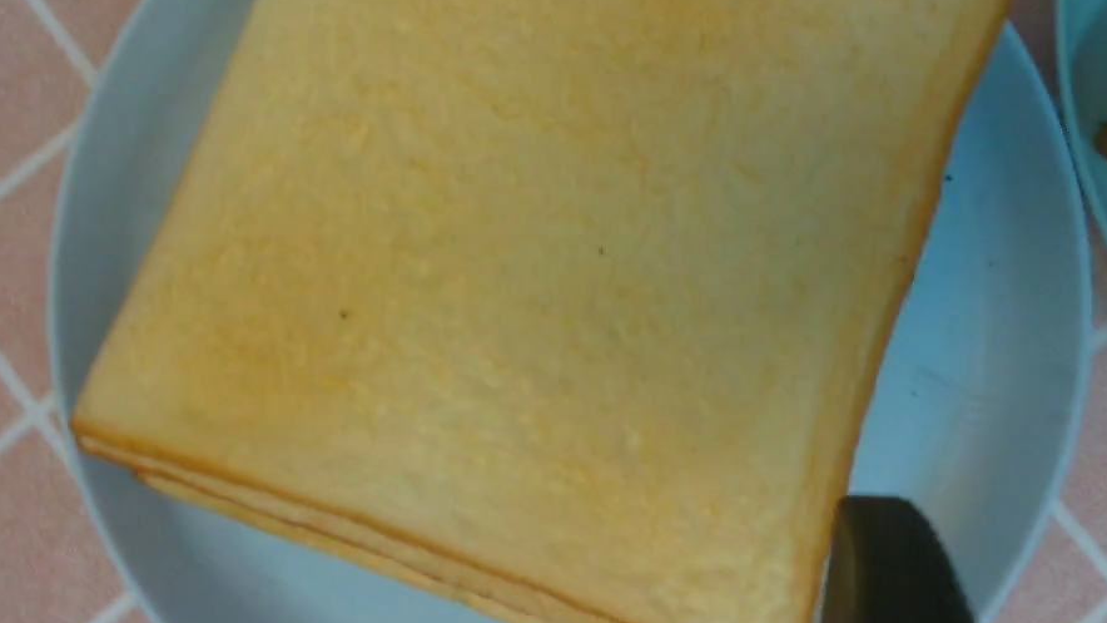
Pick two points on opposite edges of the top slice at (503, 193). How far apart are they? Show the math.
Actual span ≈ 12.6 cm
Opposite edges: (216, 100), (892, 320)
Apparent span = √((892 - 216)² + (320 - 100)²) = 711 px
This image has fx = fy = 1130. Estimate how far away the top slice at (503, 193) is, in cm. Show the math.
Distance from the camera = focal length · actual span / apparent span = 1130 · 12.6 / 711 = 20.0 cm
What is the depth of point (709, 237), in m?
0.196
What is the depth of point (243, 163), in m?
0.201
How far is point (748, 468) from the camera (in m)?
0.187
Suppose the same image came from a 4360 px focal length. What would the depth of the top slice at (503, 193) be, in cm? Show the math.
Distance from the camera = focal length · actual span / apparent span = 4360 · 12.6 / 711 = 77.3 cm
